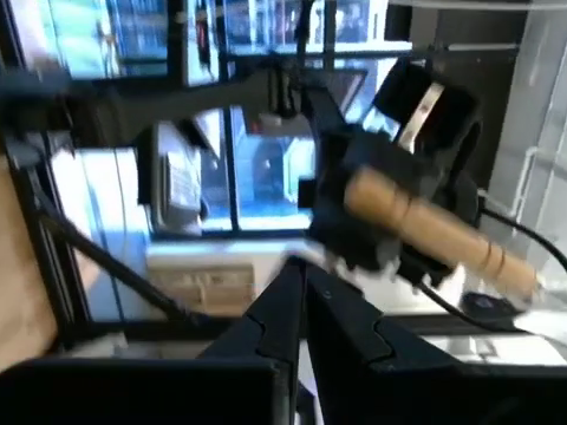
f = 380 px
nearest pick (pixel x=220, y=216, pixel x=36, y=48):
Pixel x=36, y=48
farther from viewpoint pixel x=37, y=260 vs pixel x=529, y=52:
Pixel x=529, y=52
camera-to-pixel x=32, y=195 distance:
537 mm
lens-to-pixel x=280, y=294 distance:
85 mm
